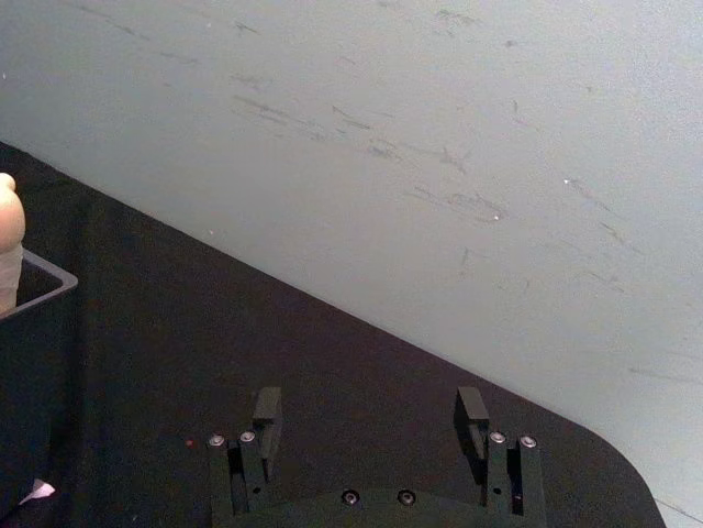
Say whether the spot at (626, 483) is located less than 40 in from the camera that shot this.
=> Yes.
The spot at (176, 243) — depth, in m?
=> Roughly 0.448 m.
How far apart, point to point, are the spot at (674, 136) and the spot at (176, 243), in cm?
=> Roughly 45.0 cm.
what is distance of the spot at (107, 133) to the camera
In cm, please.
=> Roughly 47.2 cm.
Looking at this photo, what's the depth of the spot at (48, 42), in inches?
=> Roughly 17.8 in.
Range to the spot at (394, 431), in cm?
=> Roughly 34.6 cm.
